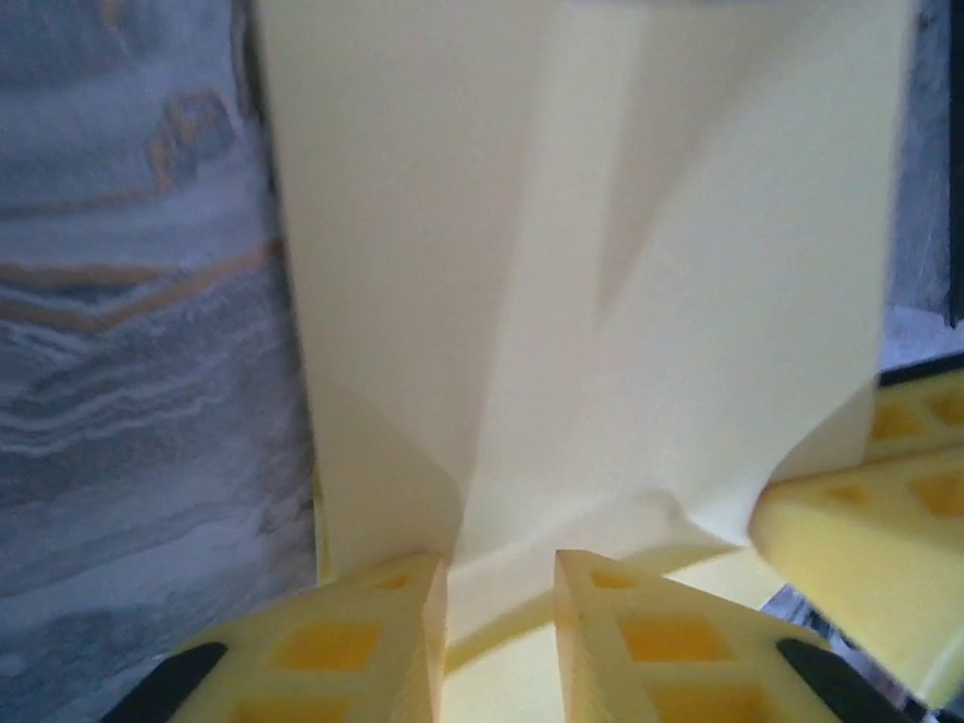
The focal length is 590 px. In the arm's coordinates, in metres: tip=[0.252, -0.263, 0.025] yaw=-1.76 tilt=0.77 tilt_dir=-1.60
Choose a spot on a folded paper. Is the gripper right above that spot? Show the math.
Folded paper: at (603, 271)
Going straight down, the gripper lands at: (475, 568)
Error right in the picture ≈ 0.024 m
Error up in the picture ≈ 0.046 m
Picture right, in the arm's axes = (cos(yaw), sin(yaw)) = (cos(-1.76), sin(-1.76)) = (-0.188, -0.982)
Picture up, in the arm's axes = (-sin(yaw), cos(yaw)) = (0.982, -0.188)
Move = error right × picture right + error up × picture up = 0.024 × (-0.188, -0.982) + 0.046 × (0.982, -0.188) = (0.041, -0.032) m
Target = tip + move = (0.252, -0.263) + (0.041, -0.032) = (0.293, -0.295) m
Length of the move = √(0.041² + (-0.032)²) = 0.052 m
Lined up (within 0.02 m)? 0.052 ≥ 0.02, so no
